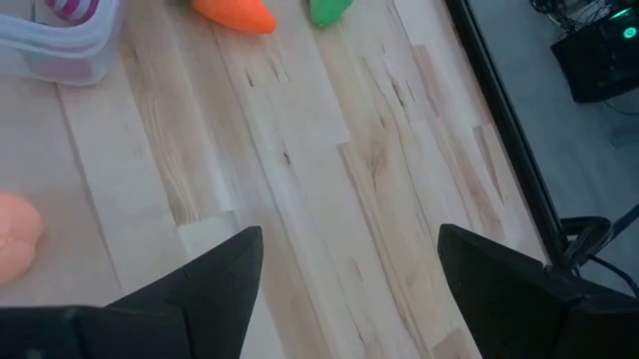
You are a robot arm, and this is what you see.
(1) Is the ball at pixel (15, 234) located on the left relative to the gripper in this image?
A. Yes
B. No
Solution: A
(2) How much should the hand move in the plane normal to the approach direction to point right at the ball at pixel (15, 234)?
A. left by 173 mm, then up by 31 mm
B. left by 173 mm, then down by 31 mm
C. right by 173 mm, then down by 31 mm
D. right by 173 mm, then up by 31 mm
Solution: B
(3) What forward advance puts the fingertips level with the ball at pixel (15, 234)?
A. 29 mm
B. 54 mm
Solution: B
